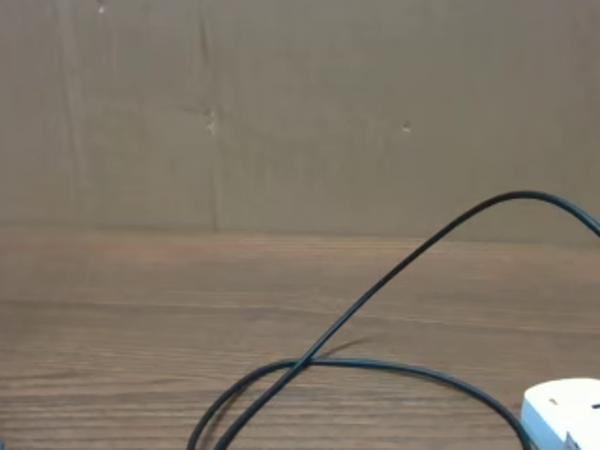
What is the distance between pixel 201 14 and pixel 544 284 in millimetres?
399

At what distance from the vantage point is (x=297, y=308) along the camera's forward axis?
50.1 centimetres

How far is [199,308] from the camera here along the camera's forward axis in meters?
0.504

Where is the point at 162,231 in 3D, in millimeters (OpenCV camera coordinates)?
(-146, 8, 659)

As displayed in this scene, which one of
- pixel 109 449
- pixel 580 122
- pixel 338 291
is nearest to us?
pixel 109 449

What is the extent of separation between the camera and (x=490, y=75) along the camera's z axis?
564 mm

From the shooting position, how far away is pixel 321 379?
0.413 meters

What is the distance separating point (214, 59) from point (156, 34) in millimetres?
59

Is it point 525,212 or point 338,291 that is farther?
point 525,212

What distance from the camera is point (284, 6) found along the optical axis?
1.862ft

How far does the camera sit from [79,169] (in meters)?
0.654

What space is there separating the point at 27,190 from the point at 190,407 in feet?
1.281

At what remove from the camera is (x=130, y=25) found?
1.944ft

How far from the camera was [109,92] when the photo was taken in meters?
0.619

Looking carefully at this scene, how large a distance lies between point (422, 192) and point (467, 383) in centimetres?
25.1

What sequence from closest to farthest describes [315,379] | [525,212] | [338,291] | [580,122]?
[315,379] → [338,291] → [580,122] → [525,212]

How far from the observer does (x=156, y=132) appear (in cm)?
62.8

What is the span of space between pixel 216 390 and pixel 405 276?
0.221 meters

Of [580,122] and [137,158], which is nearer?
[580,122]

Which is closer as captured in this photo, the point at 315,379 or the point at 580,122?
the point at 315,379

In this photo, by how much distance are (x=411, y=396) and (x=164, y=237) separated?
344mm

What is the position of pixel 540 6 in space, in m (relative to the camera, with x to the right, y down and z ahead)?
(0.213, -0.192, 0.536)

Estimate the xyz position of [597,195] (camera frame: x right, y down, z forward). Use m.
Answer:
(0.294, -0.028, 0.589)
